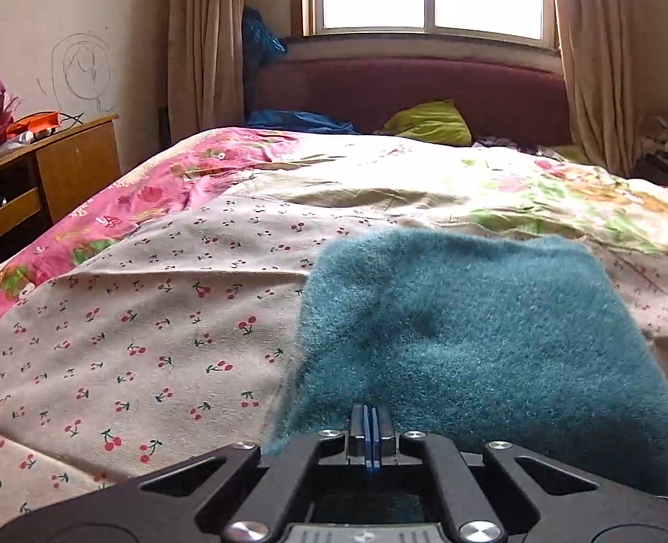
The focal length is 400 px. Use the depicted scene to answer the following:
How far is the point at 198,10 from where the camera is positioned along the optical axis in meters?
1.714

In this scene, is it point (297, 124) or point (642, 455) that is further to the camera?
point (297, 124)

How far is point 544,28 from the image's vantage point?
1660 mm

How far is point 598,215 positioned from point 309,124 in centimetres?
144.2

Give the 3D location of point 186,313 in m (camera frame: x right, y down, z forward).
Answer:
(-0.119, 0.031, 0.304)

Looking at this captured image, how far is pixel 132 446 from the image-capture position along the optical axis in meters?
0.197

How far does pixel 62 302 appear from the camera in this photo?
324 mm

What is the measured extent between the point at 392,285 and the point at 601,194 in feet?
2.214

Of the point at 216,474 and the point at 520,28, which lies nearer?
the point at 216,474

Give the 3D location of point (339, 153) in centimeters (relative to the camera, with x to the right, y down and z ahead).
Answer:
(0.9, -27.0, 87.5)

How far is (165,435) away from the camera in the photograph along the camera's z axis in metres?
0.205

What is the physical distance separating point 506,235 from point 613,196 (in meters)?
0.426

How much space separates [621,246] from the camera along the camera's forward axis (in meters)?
0.403

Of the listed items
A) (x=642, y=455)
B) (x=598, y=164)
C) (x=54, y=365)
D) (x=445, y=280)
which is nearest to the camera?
(x=642, y=455)

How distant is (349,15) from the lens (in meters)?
1.975

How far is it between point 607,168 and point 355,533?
1926mm

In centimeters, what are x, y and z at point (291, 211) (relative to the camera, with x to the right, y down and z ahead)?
(-4.7, -6.7, 44.1)

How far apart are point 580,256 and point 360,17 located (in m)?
2.262

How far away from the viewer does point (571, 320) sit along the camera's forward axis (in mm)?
181

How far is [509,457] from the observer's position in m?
0.079

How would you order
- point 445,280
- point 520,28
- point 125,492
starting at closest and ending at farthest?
1. point 125,492
2. point 445,280
3. point 520,28

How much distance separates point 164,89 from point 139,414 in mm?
2318

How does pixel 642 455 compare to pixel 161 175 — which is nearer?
pixel 642 455
